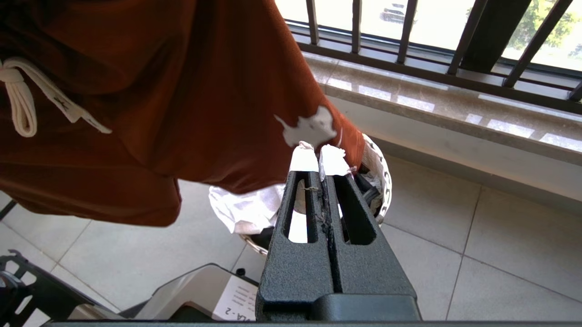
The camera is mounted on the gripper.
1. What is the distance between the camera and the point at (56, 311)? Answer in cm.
50.8 cm
